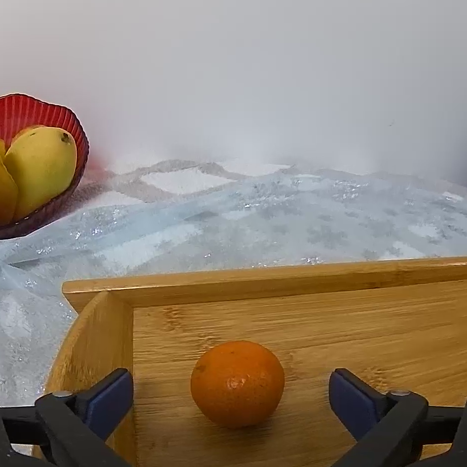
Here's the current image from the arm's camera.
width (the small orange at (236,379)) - 4.0 centimetres
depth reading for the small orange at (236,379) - 15.0 centimetres
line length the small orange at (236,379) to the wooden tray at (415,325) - 14.1 centimetres
